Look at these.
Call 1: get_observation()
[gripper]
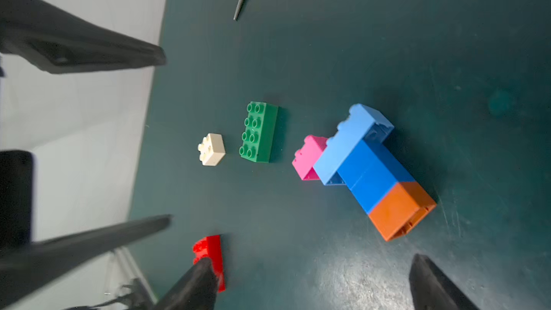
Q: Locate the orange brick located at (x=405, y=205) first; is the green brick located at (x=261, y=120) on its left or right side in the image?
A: left
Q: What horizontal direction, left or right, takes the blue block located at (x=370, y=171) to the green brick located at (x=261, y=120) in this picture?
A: left
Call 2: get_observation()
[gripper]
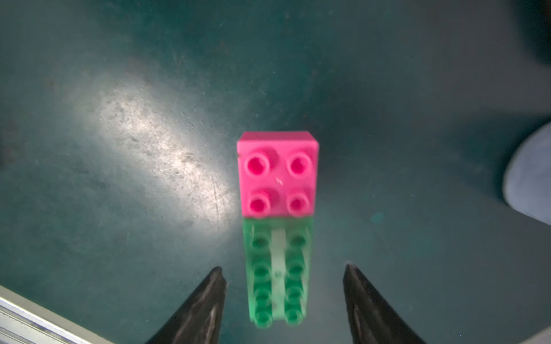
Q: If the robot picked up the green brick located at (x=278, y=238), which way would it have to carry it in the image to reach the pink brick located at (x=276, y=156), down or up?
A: up
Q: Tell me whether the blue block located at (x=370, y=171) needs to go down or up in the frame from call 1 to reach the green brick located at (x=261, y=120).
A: up
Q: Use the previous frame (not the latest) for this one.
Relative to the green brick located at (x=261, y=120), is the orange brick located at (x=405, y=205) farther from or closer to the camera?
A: closer
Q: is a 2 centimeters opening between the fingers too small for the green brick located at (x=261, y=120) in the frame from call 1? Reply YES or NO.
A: YES.
